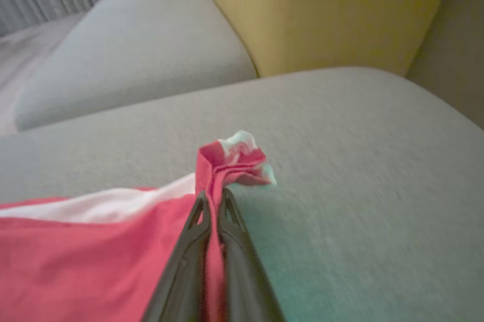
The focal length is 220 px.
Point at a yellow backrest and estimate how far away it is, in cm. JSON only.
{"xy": [300, 35], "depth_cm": 37.4}
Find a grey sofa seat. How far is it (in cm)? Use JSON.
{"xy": [149, 49], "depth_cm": 49.8}
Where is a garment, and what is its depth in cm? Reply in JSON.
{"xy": [25, 264], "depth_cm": 16.6}
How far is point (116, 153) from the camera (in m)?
0.244
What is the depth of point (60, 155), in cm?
25.8
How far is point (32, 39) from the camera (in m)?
2.275
